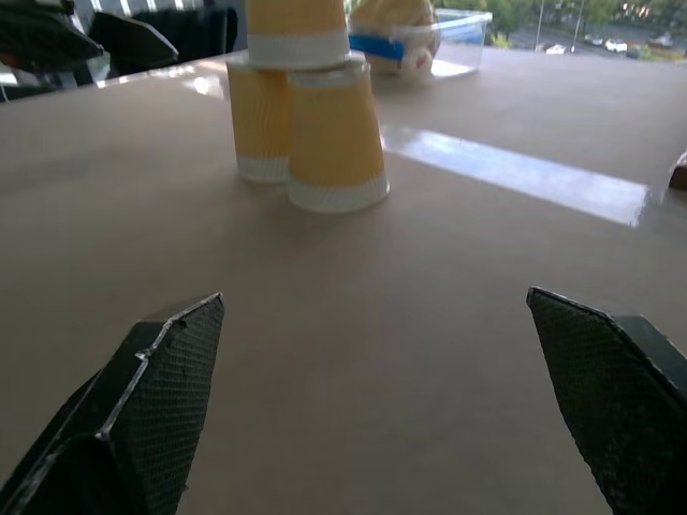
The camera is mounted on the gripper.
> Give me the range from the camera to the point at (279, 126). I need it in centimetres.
Roughly 31.8 centimetres.
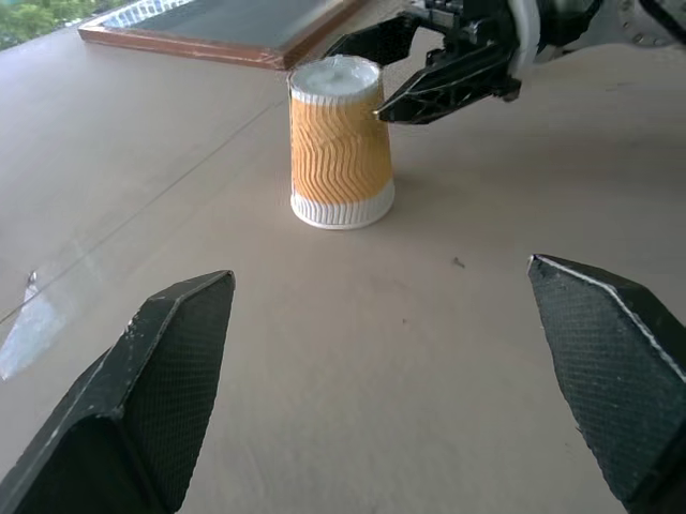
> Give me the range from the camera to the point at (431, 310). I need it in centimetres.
Roughly 21.8 centimetres.
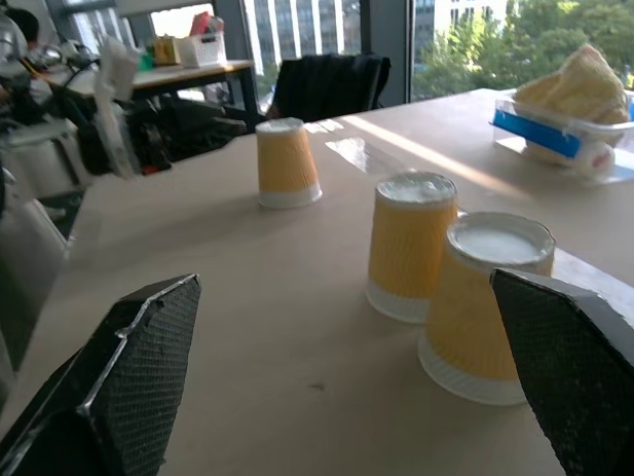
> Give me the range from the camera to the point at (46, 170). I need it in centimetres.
Roughly 35.5 centimetres.
